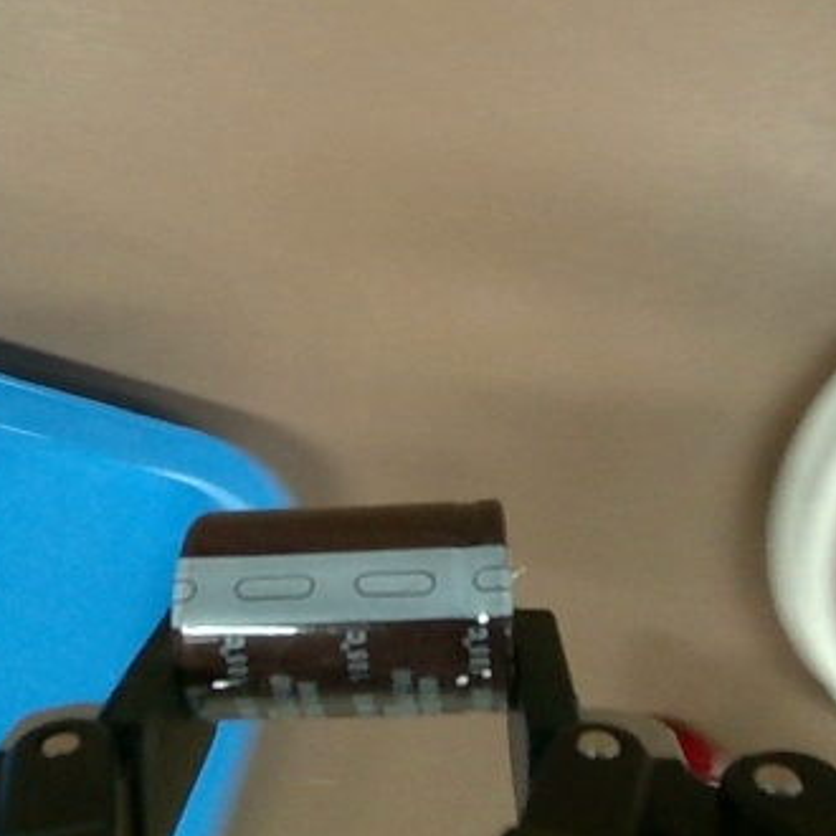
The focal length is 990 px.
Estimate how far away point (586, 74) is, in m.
0.276
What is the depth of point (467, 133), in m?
0.276
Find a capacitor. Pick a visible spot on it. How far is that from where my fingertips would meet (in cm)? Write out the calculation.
Where the fingertips would meet: at (356, 696), depth ≈ 16.4 cm
Capacitor: at (340, 614), depth ≈ 13.5 cm
Forward = object depth − fingertip depth = 13.5 − 16.4 = -2.9 cm
Right of the fingertips ≈ 0.0 cm
Down from the fingertips ≈ -2.2 cm
Straight-line distance = √(forward² + right² + down²) = √((-2.9)² + 0.0² + (-2.2)²) = 3.6 cm
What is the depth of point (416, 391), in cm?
29.1
